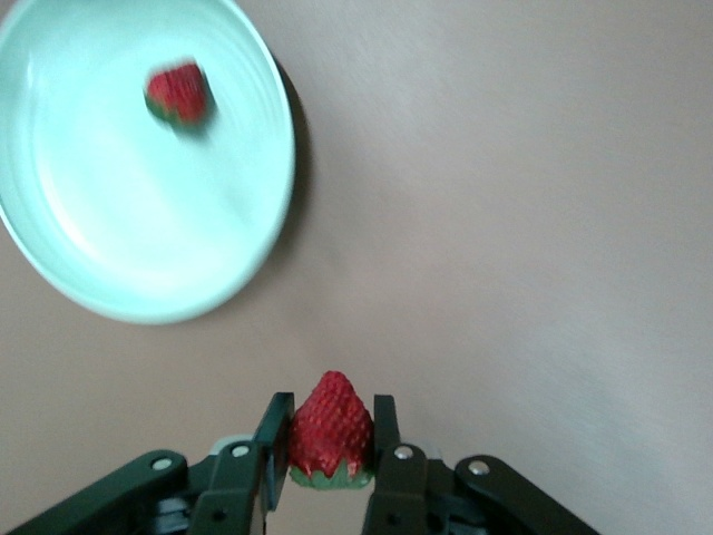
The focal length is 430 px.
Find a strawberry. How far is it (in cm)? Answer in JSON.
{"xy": [329, 429], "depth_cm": 13.3}
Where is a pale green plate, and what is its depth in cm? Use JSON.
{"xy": [66, 280], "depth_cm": 26.8}
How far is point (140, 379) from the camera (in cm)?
29.7
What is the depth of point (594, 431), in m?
0.25
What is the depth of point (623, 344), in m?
0.24
